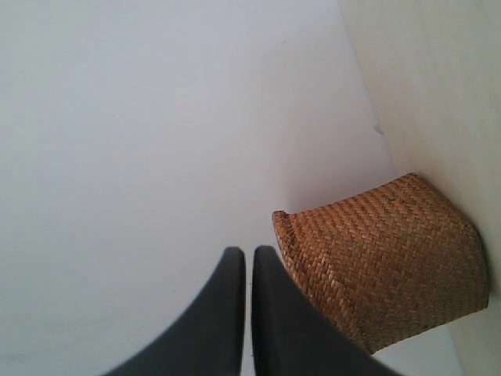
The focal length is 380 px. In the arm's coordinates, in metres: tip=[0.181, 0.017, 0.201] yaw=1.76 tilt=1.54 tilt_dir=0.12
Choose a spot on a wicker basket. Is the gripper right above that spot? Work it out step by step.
Wicker basket: at (388, 260)
Going straight down, the gripper lands: right of the image
Offset right in the image: about 0.243 m (as if seen from straight overhead; perspective puts the point's pixel left of the landing spot)
Offset up in the image: about -0.335 m
Image right, in the arm's axes = (cos(yaw), sin(yaw)) = (cos(1.76), sin(1.76)) = (-0.188, 0.982)
Image up, in the arm's axes = (-sin(yaw), cos(yaw)) = (-0.982, -0.188)
Move = offset right * image right + offset up * image up = 0.243 * (-0.188, 0.982) + (-0.335) * (-0.982, -0.188) = (0.283, 0.302) m
Goal = tip + move = (0.181, 0.017) + (0.283, 0.302) = (0.464, 0.319) m
Length of the move = sqrt(0.283^2 + 0.302^2) = 0.414 m
Lined up (within 0.02 m)? 0.414 >= 0.02, so no
